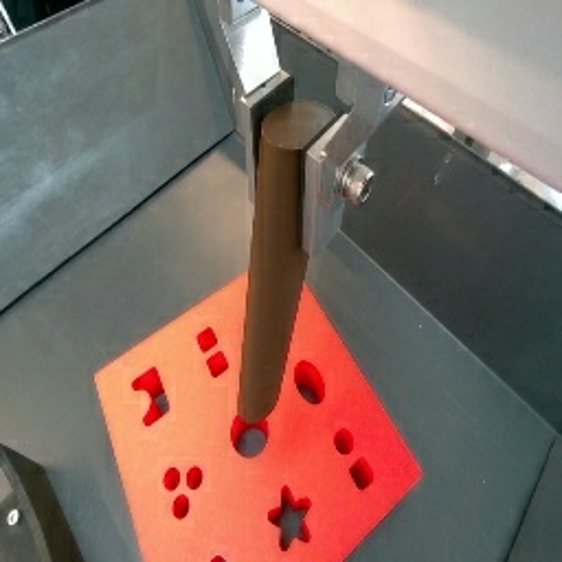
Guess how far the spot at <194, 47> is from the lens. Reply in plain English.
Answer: The camera depth at the spot at <194, 47> is 510 mm.
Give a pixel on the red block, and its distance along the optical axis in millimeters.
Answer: <198, 429>, 318 mm
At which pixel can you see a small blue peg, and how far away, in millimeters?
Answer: I can't see the small blue peg here.
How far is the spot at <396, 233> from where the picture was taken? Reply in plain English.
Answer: The z-distance from the camera to the spot at <396, 233> is 427 mm.
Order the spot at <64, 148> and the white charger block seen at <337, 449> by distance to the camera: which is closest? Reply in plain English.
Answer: I can't spot any white charger block.
